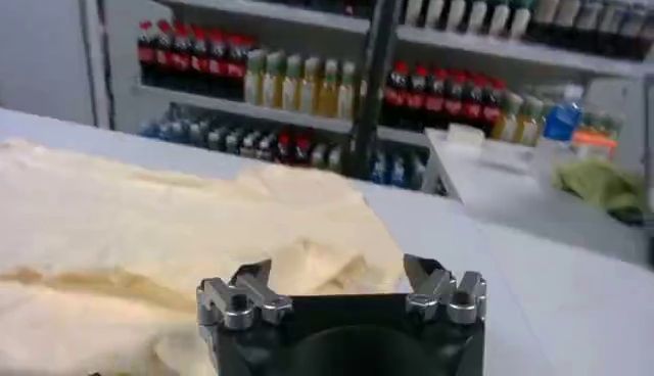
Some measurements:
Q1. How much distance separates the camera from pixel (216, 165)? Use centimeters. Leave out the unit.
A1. 53.8

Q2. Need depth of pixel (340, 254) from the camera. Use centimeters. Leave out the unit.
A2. 33.6

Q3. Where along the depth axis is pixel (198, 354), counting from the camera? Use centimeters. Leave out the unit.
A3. 22.8

